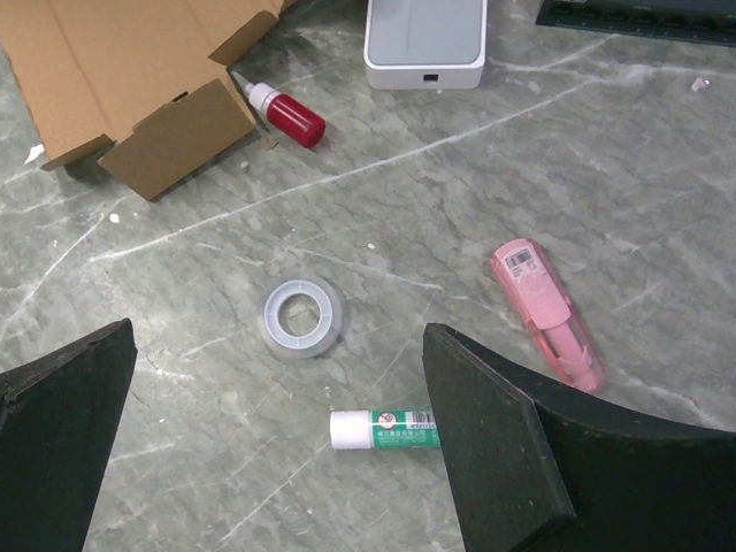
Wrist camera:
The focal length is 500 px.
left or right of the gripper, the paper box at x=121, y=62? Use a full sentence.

Measured against the claw, the paper box at x=121, y=62 lies left.

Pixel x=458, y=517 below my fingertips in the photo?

Yes.

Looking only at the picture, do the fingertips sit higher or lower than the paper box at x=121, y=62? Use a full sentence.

In the picture, the fingertips appear lower than the paper box at x=121, y=62.

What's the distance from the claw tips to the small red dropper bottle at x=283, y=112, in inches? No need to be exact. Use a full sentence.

Measured at the fingertips, my distance to the small red dropper bottle at x=283, y=112 is 8 inches.

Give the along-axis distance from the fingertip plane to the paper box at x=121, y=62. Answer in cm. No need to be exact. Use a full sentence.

Moving straight along its axis, the tool tip reaches the level of the paper box at x=121, y=62 after 27 centimeters.

